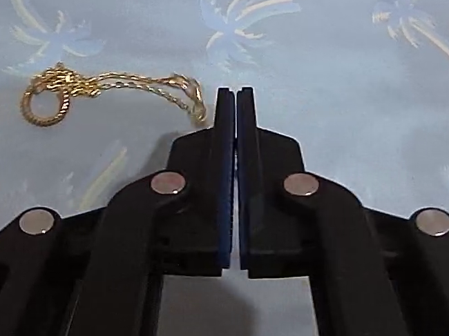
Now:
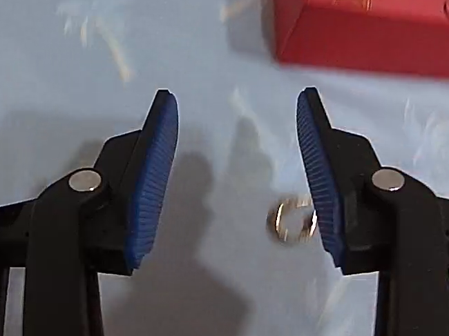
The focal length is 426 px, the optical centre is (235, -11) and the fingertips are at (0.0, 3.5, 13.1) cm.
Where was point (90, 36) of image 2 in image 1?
out of view
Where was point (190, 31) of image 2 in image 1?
out of view
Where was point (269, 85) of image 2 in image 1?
out of view
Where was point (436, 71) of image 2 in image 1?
out of view
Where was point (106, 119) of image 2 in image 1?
out of view
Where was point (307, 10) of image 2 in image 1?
out of view
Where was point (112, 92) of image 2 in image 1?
out of view
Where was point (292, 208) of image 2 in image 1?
[42, 89]
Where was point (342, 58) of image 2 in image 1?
out of view
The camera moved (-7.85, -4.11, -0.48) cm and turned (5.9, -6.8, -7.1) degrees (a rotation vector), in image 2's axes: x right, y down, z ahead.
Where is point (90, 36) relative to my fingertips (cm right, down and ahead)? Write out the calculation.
Same point in image 1: out of view, so can't triangulate
Estimated depth ≈ 19.4 cm
Right of the camera ≈ -6.9 cm
Down from the camera ≈ 2.2 cm
From the fingertips = (right, down, depth) - fingertips = (-6.9, 2.2, 19.4) - (0.0, 3.5, 13.1) = (-6.9, -1.3, 6.3) cm
Between the fingers? no
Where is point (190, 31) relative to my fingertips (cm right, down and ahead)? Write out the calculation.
Same point in image 1: out of view, so can't triangulate
Estimated depth ≈ 20.7 cm
Right of the camera = (x - centre x) · depth / focal length = (190 - 235) · 20.7 / 426 = -2.2 cm
Down from the camera = (y - centre y) · depth / focal length = (31 - (-11)) · 20.7 / 426 = 2.0 cm
From the fingertips = (right, down, depth) - fingertips = (-2.2, 2.0, 20.7) - (0.0, 3.5, 13.1) = (-2.2, -1.5, 7.6) cm
Between the fingers? no
